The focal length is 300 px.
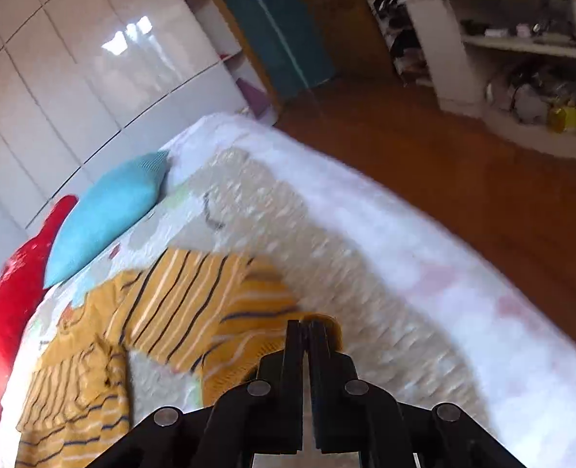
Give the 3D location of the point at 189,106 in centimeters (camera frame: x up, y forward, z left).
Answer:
(90.2, 188.8, 70.0)

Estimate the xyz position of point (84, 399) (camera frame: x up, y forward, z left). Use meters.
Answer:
(-0.189, 0.249, 0.243)

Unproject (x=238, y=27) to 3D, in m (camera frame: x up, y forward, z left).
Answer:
(1.881, 2.204, 0.464)

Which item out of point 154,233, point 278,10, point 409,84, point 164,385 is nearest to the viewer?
point 164,385

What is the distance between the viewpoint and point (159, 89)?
174.8 cm

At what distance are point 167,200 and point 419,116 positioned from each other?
57.14 inches

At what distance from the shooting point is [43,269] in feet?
2.580

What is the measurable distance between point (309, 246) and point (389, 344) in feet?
0.434

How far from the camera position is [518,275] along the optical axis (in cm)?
63.4

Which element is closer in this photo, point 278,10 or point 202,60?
point 202,60

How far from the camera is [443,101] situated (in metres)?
1.315

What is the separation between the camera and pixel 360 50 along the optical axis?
7.192ft

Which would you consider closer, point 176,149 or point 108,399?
point 108,399

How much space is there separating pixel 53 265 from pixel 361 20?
2.467 meters

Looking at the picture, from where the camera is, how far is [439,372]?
0.153 m

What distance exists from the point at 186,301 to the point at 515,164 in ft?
3.971

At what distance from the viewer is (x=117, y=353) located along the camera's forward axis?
0.295 metres

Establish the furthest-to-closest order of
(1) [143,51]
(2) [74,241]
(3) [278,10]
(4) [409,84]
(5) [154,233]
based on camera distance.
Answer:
(3) [278,10]
(4) [409,84]
(1) [143,51]
(2) [74,241]
(5) [154,233]

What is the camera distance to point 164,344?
0.919 feet

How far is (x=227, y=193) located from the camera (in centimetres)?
44.5

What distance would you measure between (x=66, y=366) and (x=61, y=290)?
0.346 m

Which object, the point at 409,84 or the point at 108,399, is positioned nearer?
the point at 108,399

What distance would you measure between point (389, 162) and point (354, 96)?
1172mm
